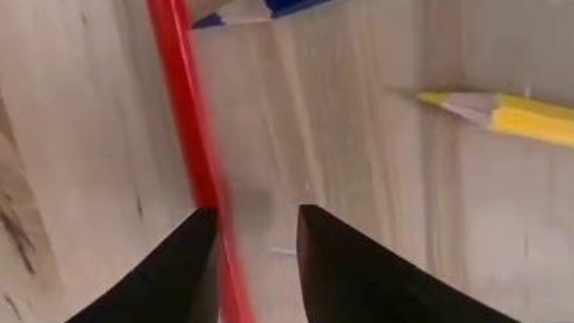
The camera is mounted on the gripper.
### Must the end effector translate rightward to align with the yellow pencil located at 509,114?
yes

